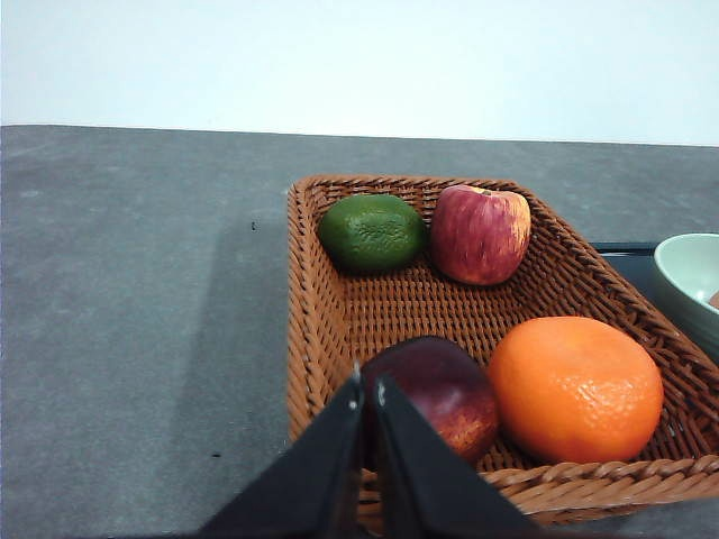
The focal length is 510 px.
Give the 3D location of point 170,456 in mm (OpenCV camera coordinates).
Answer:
(-100, 92, 251)

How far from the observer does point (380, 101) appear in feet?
2.342

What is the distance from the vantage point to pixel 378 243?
357mm

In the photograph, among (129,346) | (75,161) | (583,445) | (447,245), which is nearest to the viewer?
(583,445)

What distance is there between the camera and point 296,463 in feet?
0.282

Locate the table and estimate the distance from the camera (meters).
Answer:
(214, 336), 0.330 meters

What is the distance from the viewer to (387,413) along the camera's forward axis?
10.4cm

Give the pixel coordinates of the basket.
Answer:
[336,327]

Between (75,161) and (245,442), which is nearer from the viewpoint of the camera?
(245,442)

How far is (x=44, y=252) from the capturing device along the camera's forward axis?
0.398 metres

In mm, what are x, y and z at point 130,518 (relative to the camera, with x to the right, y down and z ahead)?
(-105, 108, 222)

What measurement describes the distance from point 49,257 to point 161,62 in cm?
35.3

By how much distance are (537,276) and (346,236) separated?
139 millimetres

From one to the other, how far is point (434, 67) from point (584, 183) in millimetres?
256

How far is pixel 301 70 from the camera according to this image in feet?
2.213

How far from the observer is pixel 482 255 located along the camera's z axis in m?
0.348

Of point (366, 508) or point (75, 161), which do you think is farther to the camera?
point (75, 161)

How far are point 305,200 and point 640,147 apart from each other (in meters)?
0.641

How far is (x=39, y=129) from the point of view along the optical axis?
645 millimetres
